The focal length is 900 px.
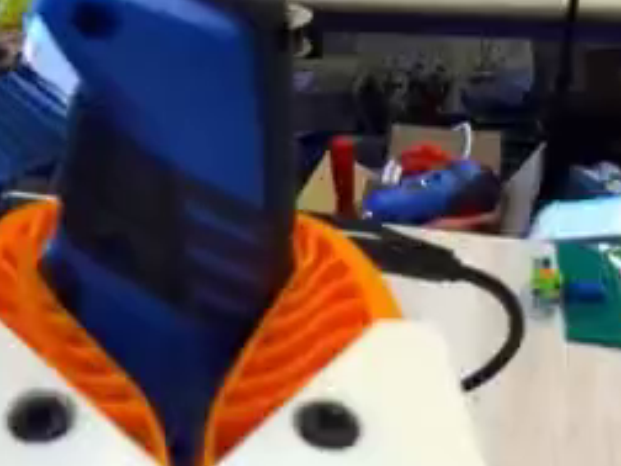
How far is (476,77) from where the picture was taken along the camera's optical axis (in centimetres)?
312.1

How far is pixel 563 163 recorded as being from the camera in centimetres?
232.3

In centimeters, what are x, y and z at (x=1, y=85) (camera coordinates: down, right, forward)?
(-21.3, -44.6, 124.3)

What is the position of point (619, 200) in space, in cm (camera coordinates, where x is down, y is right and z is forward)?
(-3.6, 31.5, 100.6)

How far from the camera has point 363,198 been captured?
110.6 cm

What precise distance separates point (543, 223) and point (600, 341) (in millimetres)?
242

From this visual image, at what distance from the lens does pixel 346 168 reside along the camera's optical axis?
110.3 cm

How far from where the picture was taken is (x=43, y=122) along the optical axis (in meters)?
1.130

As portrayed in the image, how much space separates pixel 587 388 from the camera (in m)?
0.706

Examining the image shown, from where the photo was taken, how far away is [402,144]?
1.264m

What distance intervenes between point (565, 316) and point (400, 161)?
0.456 meters

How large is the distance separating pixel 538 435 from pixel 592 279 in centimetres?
21.9

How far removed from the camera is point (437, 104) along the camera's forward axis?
291.2 centimetres

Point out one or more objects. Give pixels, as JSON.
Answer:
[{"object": "screwdriver", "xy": [171, 156]}]
